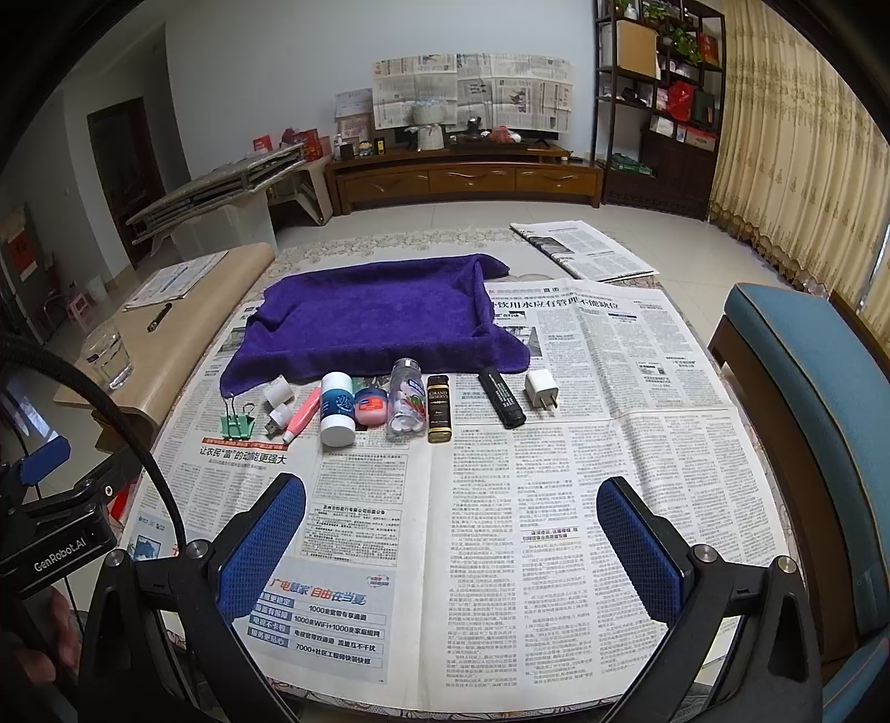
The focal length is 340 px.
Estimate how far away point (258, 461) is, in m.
0.32
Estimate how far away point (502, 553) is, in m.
0.25
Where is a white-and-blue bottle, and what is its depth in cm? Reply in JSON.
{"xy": [337, 409], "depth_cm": 32.1}
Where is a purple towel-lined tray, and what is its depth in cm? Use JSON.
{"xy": [373, 320], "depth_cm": 46.7}
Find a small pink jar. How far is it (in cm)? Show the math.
Position in the image: (370, 406)
Endpoints: (371, 386), (371, 427)
Size in pixels = 427 − 386 = 41 px
Real size ≈ 4.4 cm
Distance = focal length × real size ÷ size in pixels = 340 × 4.4 ÷ 41 = 36.5 cm
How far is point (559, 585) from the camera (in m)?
0.23
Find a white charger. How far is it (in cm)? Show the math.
Position in the image: (541, 390)
Endpoints: (541, 369), (541, 409)
Size in pixels = 409 − 369 = 40 px
Real size ≈ 4.2 cm
Distance = focal length × real size ÷ size in pixels = 340 × 4.2 ÷ 40 = 35.7 cm
